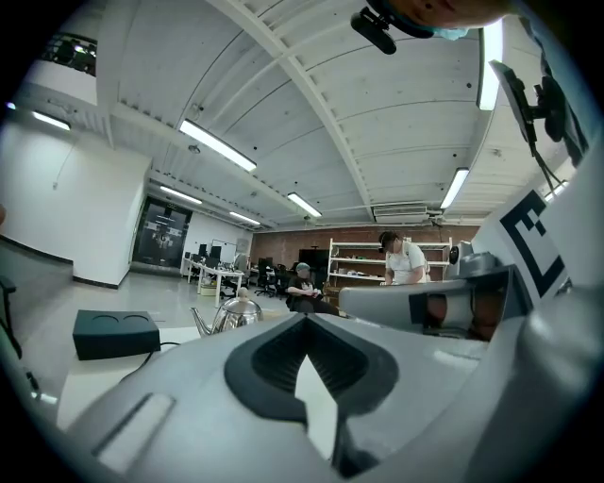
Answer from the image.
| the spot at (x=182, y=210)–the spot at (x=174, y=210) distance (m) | 0.3 |
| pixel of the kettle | (x=234, y=316) |
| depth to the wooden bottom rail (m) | No wooden bottom rail in this image |
